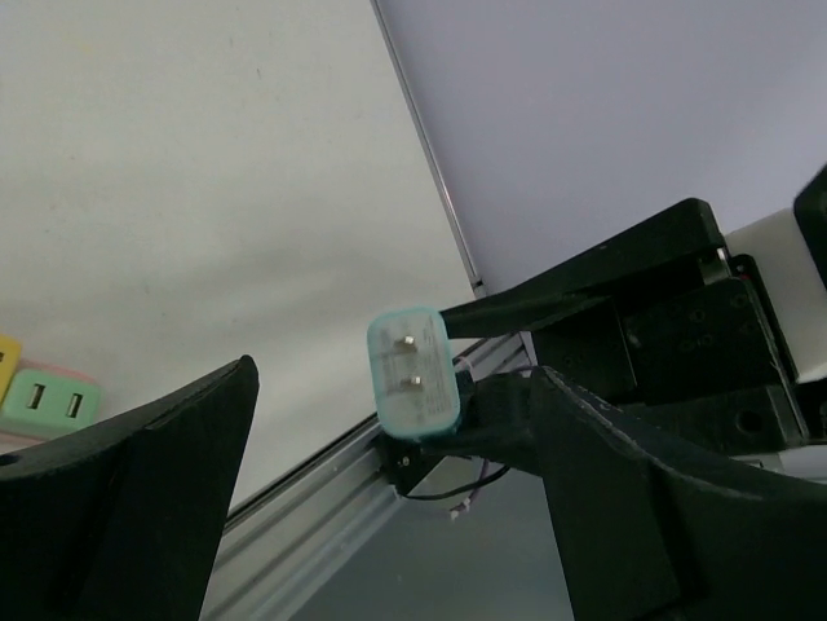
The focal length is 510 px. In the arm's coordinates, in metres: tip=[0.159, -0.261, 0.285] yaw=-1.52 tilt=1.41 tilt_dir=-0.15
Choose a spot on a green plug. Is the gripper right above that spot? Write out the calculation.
Green plug: at (47, 406)
Where the gripper would land: (52, 456)
Offset right in the picture ≈ -0.030 m
Offset up in the picture ≈ 0.014 m
Picture right, in the arm's axes = (cos(yaw), sin(yaw)) = (cos(-1.52), sin(-1.52)) = (0.051, -0.999)
Picture up, in the arm's axes = (-sin(yaw), cos(yaw)) = (0.999, 0.051)
Move = offset right · picture right + offset up · picture up = -0.030 · (0.051, -0.999) + 0.014 · (0.999, 0.051) = (0.012, 0.031) m
New position = tip + move = (0.159, -0.261) + (0.012, 0.031) = (0.171, -0.230) m
Length of the move = √(0.012² + 0.031²) = 0.033 m
Lined up (within 0.02 m)? 0.033 ≥ 0.02, so no
